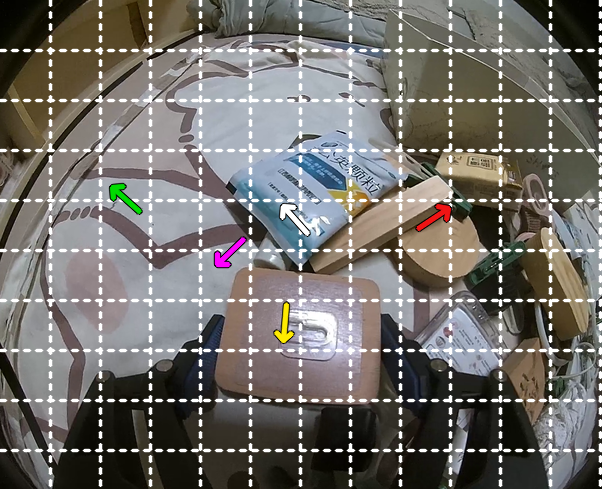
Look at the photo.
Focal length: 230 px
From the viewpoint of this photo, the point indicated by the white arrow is 12 centimetres away.
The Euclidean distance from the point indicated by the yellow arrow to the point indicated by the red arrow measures 13 centimetres.
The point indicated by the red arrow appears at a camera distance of 13 centimetres.
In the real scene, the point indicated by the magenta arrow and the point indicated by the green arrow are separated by 12 centimetres, point to point.
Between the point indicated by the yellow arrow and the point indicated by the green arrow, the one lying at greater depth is the point indicated by the green arrow.
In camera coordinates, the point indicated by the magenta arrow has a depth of 13 centimetres.
